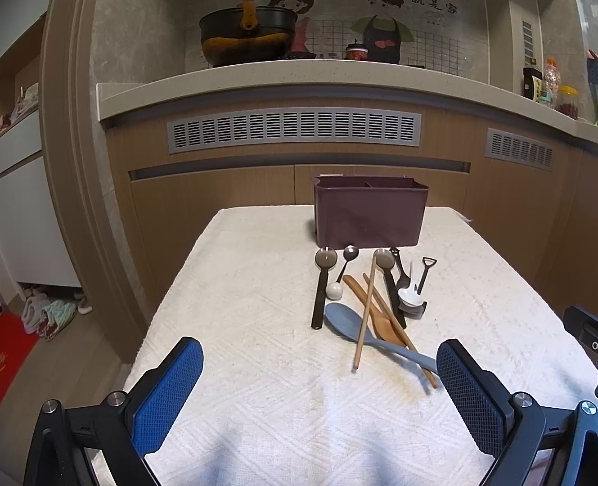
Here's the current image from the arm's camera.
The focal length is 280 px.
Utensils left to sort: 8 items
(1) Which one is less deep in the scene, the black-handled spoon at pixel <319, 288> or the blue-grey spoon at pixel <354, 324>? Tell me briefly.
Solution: The blue-grey spoon is closer to the camera.
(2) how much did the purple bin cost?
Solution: Can't tell from a photo
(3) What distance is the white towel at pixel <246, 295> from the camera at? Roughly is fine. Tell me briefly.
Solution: Estimated at 35 centimeters.
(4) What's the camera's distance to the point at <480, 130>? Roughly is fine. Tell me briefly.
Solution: The depth is 54 centimeters.
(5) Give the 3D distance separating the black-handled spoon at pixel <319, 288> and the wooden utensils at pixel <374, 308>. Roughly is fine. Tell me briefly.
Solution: 8 centimeters
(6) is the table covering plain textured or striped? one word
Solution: Textured
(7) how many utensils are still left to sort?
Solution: 8 items
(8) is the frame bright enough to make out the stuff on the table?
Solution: Yes, it's well lit
